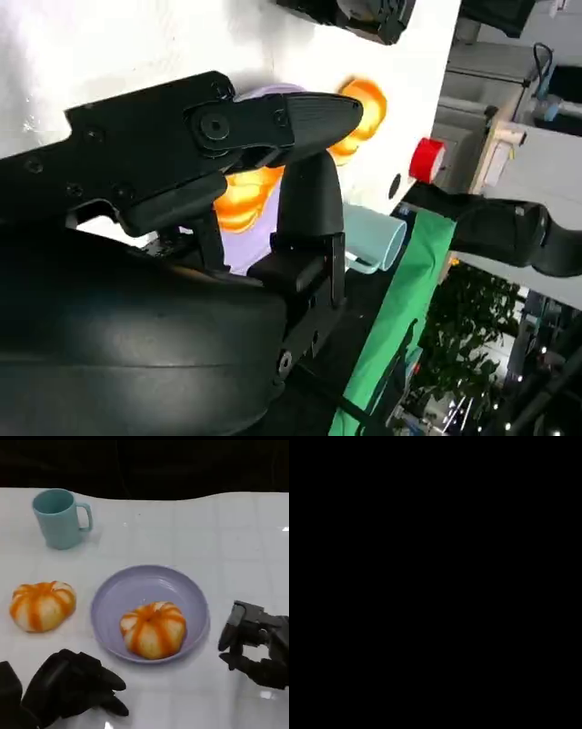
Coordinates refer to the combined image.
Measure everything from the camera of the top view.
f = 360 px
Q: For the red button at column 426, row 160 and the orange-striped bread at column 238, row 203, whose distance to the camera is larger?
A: The red button.
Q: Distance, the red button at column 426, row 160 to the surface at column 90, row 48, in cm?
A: 70.1 cm.
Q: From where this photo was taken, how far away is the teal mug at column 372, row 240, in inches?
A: 19.8 in.
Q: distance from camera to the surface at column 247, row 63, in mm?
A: 271 mm.
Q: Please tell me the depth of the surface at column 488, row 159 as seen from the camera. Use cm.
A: 181.9 cm.
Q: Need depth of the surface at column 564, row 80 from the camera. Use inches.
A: 89.4 in.
